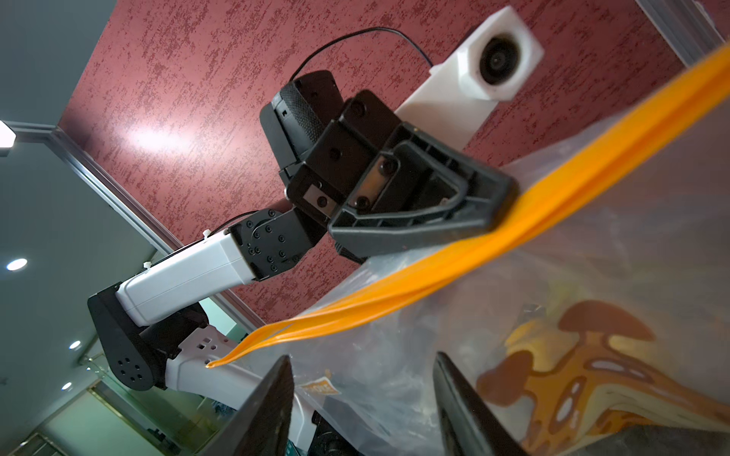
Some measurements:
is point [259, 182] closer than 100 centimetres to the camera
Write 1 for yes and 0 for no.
1
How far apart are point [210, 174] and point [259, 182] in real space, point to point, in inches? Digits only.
4.9
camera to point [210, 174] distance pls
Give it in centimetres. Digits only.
61.4
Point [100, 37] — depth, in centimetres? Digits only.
57.0
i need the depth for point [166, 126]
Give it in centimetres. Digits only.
59.9
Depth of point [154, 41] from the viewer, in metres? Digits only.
0.556
